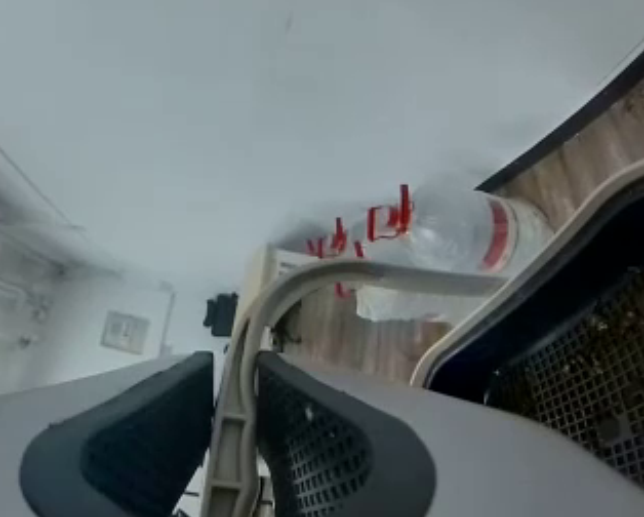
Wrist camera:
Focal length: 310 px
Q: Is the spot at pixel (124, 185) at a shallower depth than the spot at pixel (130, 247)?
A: yes
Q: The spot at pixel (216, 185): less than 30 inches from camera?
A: no
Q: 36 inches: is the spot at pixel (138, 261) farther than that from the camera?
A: yes
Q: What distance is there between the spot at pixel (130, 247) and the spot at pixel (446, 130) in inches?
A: 77.2 inches
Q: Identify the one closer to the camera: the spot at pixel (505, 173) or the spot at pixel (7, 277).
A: the spot at pixel (505, 173)
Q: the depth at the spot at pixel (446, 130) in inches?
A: 31.8 inches
